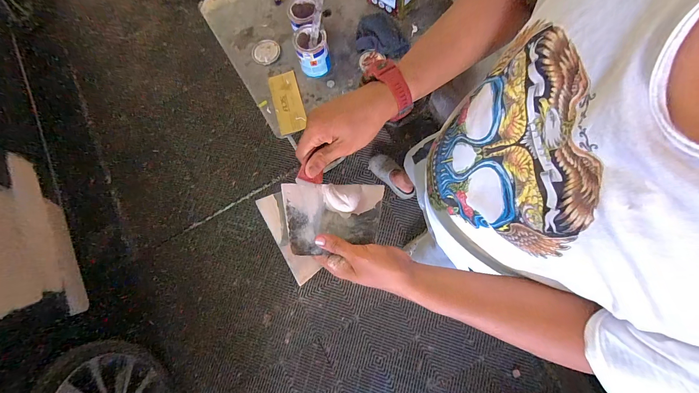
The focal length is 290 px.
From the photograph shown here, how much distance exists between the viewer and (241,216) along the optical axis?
158.8cm

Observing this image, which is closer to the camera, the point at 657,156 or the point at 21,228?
the point at 657,156

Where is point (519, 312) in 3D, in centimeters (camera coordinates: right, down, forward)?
(20.0, 13.6, 34.5)

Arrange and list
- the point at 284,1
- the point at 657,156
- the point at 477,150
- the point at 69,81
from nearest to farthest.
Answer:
the point at 657,156
the point at 477,150
the point at 284,1
the point at 69,81

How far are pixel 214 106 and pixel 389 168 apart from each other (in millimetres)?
1125

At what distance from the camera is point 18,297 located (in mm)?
1037

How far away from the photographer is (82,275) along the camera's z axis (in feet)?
4.17

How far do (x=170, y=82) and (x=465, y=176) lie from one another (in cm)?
192.7

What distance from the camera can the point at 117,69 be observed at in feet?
5.42

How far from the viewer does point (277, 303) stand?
1.44 meters

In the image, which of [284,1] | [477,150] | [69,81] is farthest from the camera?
[69,81]

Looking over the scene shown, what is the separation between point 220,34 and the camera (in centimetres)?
110.7

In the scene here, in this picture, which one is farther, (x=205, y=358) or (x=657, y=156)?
(x=205, y=358)

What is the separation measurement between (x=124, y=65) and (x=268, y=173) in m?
1.02

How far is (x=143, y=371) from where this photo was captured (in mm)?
1246

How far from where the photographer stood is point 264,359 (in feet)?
4.61

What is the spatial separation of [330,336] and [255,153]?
1048 millimetres

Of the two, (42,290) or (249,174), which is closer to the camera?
(42,290)

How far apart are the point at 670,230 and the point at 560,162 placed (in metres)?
0.08

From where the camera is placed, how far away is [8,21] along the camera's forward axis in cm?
175.3

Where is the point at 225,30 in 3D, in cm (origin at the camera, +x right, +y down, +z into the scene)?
(-45.9, -61.4, 108.4)

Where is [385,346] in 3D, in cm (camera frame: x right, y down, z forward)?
(16.7, 69.3, 135.9)

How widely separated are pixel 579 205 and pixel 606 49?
0.11 metres
